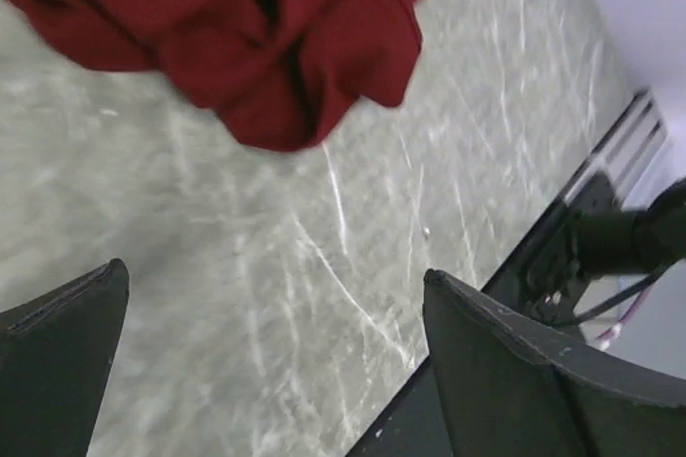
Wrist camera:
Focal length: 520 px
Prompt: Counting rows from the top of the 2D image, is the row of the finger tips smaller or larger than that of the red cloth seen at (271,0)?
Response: Larger

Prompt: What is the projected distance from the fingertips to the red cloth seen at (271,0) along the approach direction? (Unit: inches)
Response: 7.6 in

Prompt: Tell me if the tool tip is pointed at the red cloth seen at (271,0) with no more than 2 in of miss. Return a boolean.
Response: True

